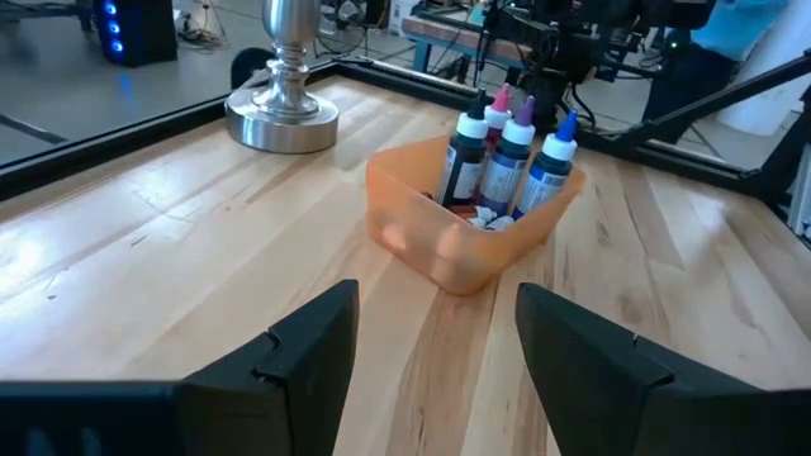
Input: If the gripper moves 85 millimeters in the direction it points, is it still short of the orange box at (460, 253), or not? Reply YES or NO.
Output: YES
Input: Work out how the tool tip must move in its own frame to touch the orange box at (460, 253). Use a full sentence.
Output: Using the gripper's own axes, the move from the fingertips to the orange box at (460, 253) is 2.8 centimeters to the right, 6.3 centimeters down and 18.3 centimeters forward.
